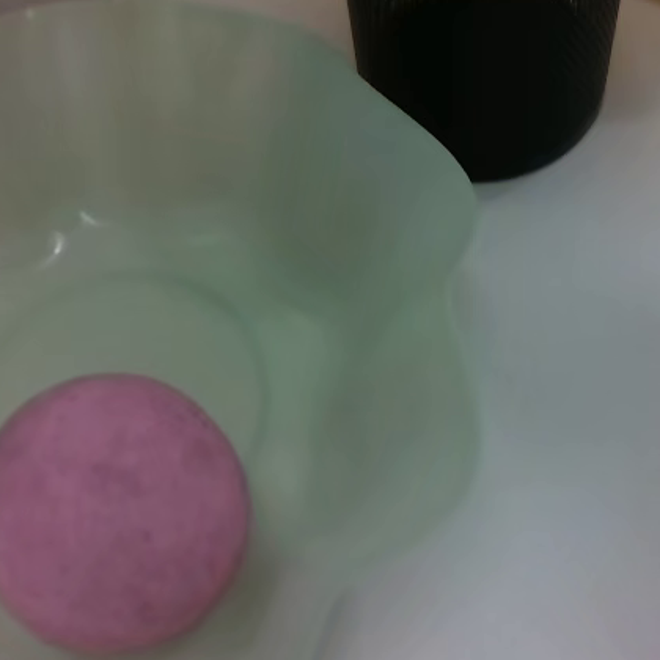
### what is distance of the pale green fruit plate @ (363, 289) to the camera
Roughly 266 mm.

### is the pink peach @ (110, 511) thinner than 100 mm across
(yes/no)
Yes.

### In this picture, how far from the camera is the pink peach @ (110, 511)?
Somewhere near 209 mm.

